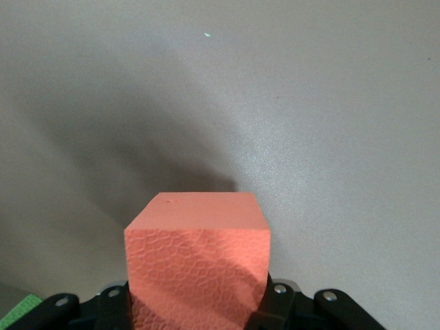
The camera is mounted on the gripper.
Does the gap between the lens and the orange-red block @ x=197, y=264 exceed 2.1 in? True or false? True.
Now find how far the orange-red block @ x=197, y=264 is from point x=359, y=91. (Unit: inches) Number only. 6.4
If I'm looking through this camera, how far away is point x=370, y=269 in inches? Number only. 7.8
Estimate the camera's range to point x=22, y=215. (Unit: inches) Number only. 7.3
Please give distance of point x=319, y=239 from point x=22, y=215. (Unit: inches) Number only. 8.4
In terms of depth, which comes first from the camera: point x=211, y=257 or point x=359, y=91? point x=211, y=257
